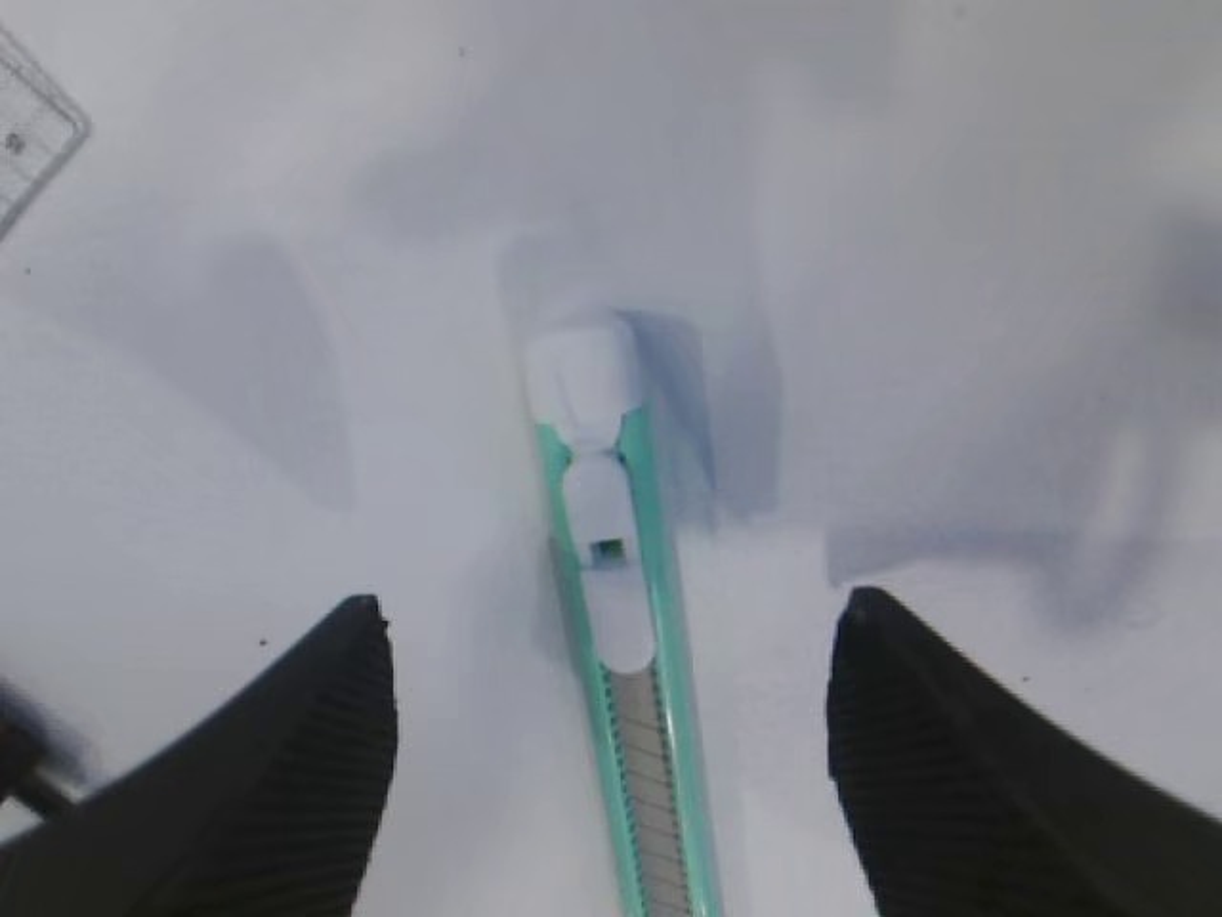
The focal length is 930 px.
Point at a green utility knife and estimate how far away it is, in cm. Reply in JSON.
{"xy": [617, 577], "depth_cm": 13.0}
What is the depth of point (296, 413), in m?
0.14
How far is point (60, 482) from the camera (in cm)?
14.2
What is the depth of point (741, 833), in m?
0.16
